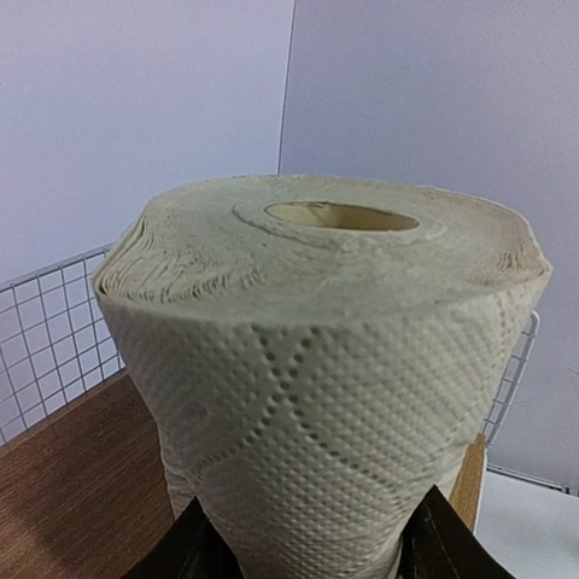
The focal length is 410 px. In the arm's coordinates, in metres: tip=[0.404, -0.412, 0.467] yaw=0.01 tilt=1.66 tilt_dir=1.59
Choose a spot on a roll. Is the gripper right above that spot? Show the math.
Roll: at (325, 349)
Spot straight below the gripper: (304, 569)
Gap right in the image ≈ -0.005 m (measured parallel to the ground, though from here the point appears right of the landing spot)
Gap up in the image ≈ -0.027 m (measured parallel to the ground, though from here the point appears above the landing spot)
Image right, in the arm's axes = (cos(yaw), sin(yaw)) = (cos(0.01), sin(0.01)) = (1.000, 0.010)
Image up, in the arm's axes = (-sin(yaw), cos(yaw)) = (-0.010, 1.000)
Move = gap right × image right + gap up × image up = -0.005 × (1.000, 0.010) + (-0.027) × (-0.010, 1.000) = (-0.005, -0.027) m
Goal = tip + move = (0.404, -0.412) + (-0.005, -0.027) = (0.399, -0.439) m
Length of the move = √((-0.005)² + (-0.027)²) = 0.027 m
Lined up (within 0.02 m)? 0.027 ≥ 0.02, so no
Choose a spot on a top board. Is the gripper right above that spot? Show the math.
Top board: at (41, 481)
Spot straight below the gripper: (304, 569)
Gap right in the image ≈ -0.103 m
Gap up in the image ≈ 0.016 m
Image right, in the arm's axes = (cos(yaw), sin(yaw)) = (cos(0.01), sin(0.01)) = (1.000, 0.010)
Image up, in the arm's axes = (-sin(yaw), cos(yaw)) = (-0.010, 1.000)
Move = gap right × image right + gap up × image up = -0.103 × (1.000, 0.010) + 0.016 × (-0.010, 1.000) = (-0.103, 0.015) m
Goal = tip + move = (0.404, -0.412) + (-0.103, 0.015) = (0.301, -0.397) m
Length of the move = √((-0.103)² + 0.015²) = 0.104 m
Lined up (within 0.02 m)? 0.104 ≥ 0.02, so no
